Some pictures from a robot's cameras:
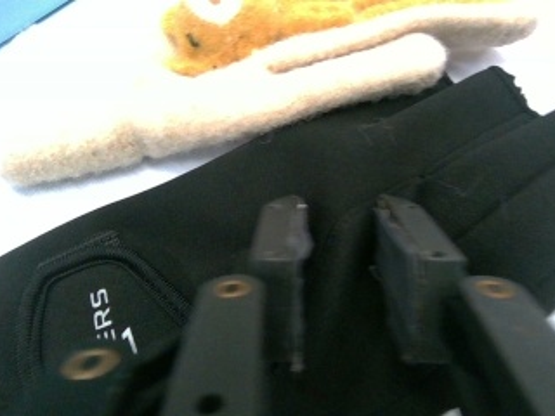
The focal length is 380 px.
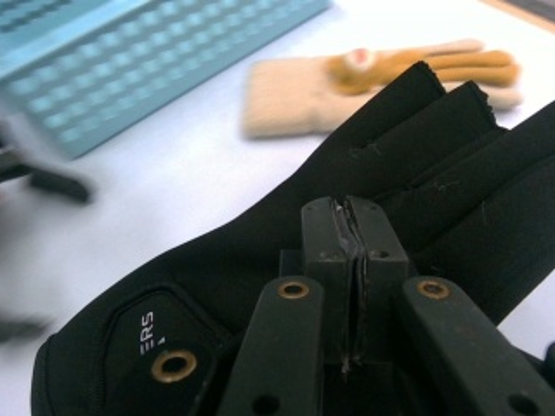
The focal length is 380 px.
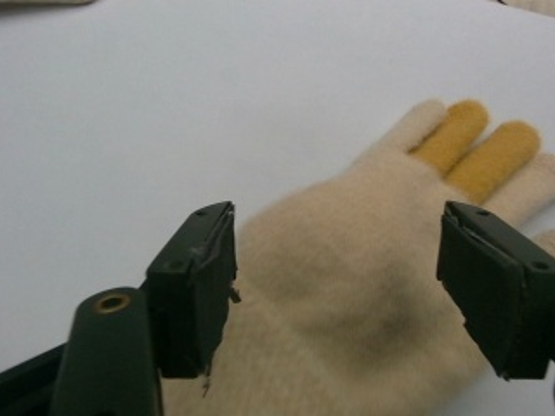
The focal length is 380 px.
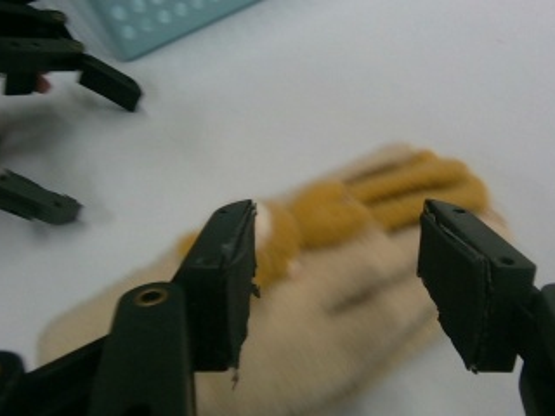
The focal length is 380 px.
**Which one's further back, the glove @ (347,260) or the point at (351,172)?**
point at (351,172)

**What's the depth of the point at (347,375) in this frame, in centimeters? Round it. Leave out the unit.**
15

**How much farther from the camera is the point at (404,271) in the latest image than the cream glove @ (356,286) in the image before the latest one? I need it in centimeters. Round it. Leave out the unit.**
5

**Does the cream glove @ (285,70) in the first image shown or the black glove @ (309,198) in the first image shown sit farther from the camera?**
cream glove

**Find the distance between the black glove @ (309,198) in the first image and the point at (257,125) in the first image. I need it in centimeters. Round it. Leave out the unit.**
4

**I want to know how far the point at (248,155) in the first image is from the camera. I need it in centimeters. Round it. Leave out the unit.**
10

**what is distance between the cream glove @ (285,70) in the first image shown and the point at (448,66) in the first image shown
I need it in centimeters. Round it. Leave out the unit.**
7

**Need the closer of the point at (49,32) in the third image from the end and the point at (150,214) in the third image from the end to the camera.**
point at (150,214) in the third image from the end

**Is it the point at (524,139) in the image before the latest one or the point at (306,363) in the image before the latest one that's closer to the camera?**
point at (306,363) in the image before the latest one

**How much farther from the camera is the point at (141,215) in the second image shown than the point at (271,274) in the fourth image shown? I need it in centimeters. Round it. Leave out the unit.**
10

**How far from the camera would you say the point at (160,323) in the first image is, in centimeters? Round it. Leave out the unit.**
9

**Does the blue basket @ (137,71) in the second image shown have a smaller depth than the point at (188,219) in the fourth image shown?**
nope

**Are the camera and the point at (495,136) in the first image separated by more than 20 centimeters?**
nope

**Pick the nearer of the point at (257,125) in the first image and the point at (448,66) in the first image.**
point at (257,125) in the first image

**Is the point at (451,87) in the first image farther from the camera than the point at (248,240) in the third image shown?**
nope

